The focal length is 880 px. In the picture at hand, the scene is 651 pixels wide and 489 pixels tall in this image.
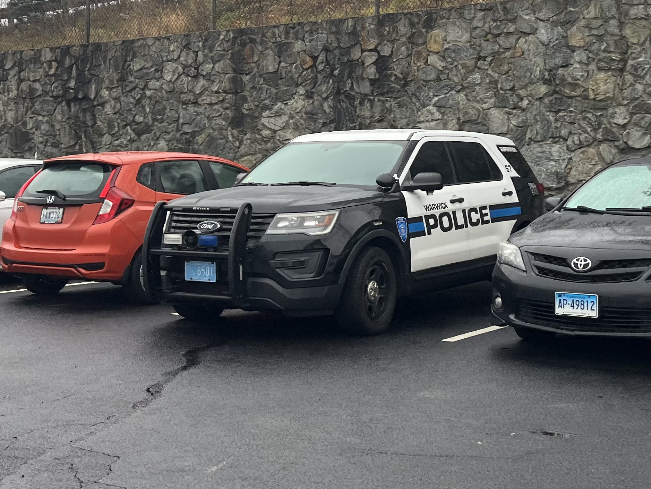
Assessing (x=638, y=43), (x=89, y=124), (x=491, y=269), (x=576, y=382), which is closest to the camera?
(x=576, y=382)

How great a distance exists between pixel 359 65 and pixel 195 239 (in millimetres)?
8450

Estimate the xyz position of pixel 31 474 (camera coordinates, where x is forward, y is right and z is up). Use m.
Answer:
(4.20, -1.41, -1.10)

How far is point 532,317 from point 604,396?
100cm

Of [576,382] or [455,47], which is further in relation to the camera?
[455,47]

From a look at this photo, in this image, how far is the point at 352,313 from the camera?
7.12 meters

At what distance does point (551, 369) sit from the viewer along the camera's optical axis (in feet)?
20.6

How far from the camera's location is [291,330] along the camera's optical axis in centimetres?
778

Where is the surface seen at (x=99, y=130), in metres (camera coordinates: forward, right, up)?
(17.75, -4.59, 2.32)

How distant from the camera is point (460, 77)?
554 inches

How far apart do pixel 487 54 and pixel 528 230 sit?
7486 millimetres

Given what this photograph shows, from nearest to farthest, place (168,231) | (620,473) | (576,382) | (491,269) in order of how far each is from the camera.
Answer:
(620,473) < (576,382) < (168,231) < (491,269)

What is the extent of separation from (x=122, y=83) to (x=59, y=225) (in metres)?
9.23

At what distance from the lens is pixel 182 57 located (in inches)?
660

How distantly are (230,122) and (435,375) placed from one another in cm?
1089

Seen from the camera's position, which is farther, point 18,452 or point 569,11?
point 569,11

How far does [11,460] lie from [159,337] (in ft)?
10.2

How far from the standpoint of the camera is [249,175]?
8.54 metres

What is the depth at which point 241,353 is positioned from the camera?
6.85 metres

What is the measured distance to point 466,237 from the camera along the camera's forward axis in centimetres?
849

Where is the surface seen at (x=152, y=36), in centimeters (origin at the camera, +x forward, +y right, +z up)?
(1720, -340, 407)

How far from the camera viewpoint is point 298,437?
15.6 ft
